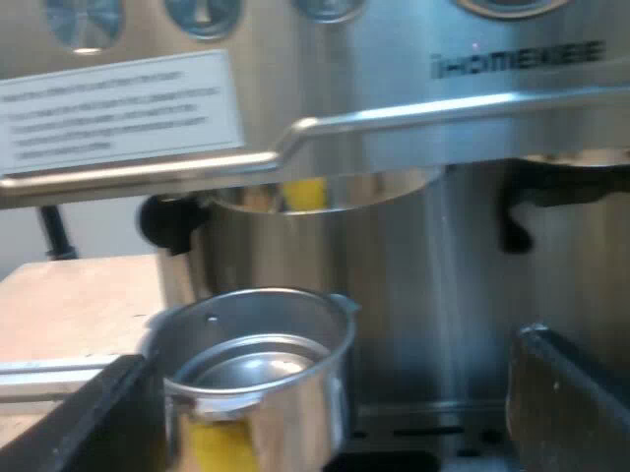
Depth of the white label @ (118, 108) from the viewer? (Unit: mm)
158 millimetres.

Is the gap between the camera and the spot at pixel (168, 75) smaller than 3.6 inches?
No.

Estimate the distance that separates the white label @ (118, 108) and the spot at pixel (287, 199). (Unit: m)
0.055 metres.

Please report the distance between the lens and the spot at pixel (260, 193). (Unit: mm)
189 millimetres.

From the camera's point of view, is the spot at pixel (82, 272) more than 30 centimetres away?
Yes.

